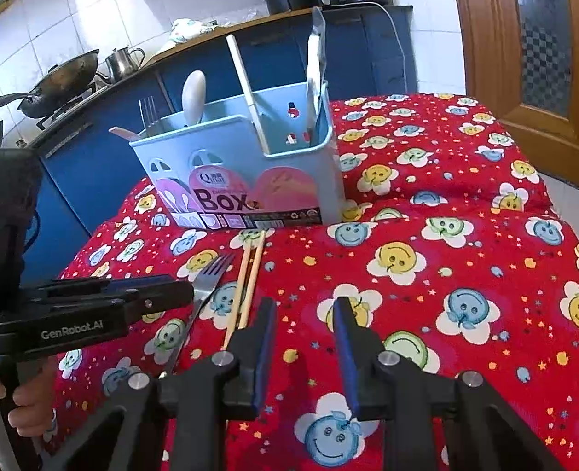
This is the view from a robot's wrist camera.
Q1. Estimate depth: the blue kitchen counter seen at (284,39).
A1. 75.5 centimeters.

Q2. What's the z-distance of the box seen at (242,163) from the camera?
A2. 20.6 centimeters.

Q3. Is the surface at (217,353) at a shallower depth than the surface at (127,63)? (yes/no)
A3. Yes.

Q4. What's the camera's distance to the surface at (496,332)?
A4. 11.9 centimeters.

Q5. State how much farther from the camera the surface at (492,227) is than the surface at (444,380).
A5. 10.3 centimeters.

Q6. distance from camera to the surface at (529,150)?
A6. 93.8 centimeters.

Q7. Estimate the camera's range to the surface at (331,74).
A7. 92.9 centimeters.

